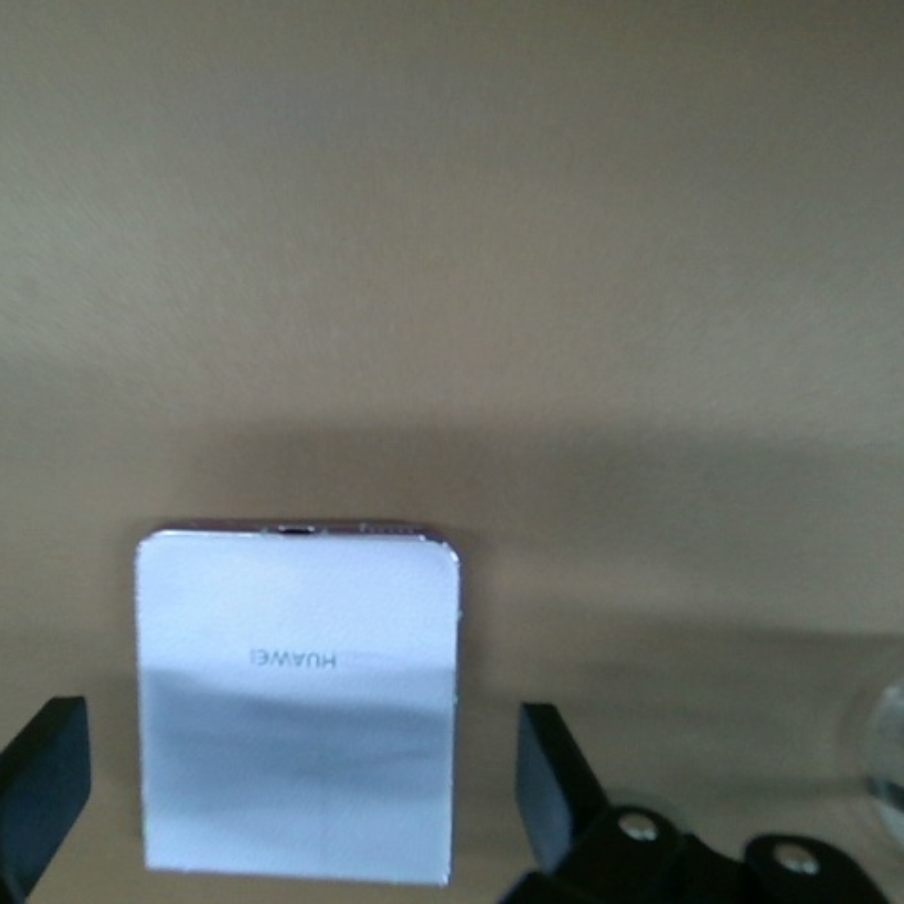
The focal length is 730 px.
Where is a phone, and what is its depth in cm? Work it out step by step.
Location: (298, 641)
Opposite edges: (140, 703), (454, 703)
Apparent size = 454 - 140 = 314 px
True size ≈ 7.4 cm
Distance from the camera = focal length * true size / apparent size = 730 * 7.4 / 314 = 17.2 cm
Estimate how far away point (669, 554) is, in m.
0.18
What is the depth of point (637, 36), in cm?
16.8
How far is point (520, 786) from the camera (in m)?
0.14
